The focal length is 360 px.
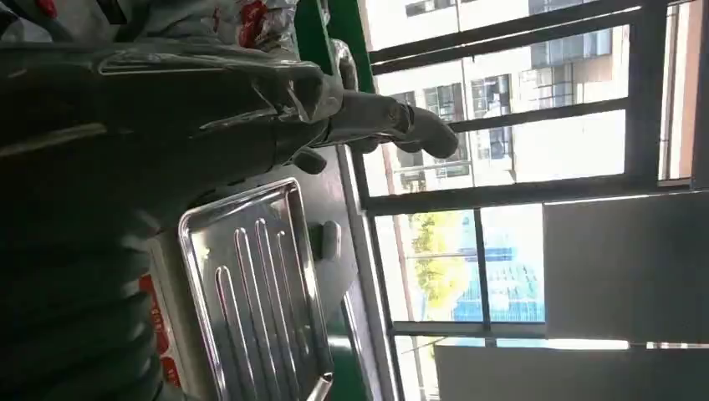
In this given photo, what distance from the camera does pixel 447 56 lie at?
2.122 m

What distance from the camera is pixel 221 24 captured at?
0.330 m

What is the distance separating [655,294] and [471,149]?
113.8 centimetres

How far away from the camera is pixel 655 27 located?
5.350 ft

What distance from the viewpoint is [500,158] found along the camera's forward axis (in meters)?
2.086

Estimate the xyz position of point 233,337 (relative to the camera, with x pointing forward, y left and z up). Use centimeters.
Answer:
(34.5, 12.2, -13.1)

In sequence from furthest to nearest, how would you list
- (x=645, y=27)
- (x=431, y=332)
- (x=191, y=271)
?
(x=431, y=332), (x=645, y=27), (x=191, y=271)

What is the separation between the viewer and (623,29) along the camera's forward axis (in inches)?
69.04

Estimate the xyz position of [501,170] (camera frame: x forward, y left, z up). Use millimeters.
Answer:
(2093, -824, 186)

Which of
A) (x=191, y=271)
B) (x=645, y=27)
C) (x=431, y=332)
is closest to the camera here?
(x=191, y=271)

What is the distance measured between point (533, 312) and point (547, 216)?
78.0 centimetres

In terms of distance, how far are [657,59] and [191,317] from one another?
2183mm

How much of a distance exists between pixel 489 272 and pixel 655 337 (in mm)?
848

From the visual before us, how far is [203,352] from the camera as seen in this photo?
29.8 cm

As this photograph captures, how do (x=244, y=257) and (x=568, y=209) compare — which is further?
(x=568, y=209)

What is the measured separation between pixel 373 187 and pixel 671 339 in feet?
5.610

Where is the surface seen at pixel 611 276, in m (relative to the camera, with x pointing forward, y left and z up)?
(1.693, -1.200, -0.356)

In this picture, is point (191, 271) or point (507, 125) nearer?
point (191, 271)

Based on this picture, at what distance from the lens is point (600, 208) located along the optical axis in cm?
163.8

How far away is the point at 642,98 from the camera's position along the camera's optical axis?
1.712 m

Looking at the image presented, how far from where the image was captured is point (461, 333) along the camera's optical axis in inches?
94.76

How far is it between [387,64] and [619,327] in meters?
1.932
